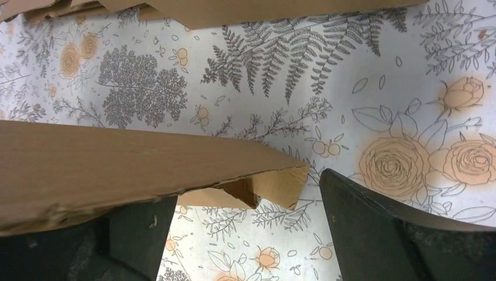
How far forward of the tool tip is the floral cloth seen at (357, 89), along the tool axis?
5.5 cm
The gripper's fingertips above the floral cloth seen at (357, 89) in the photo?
no
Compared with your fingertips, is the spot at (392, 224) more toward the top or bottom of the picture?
bottom
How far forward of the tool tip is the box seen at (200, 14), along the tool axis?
11.7 cm
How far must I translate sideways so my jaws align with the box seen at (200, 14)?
left 3.7 cm
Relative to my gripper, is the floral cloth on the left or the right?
right
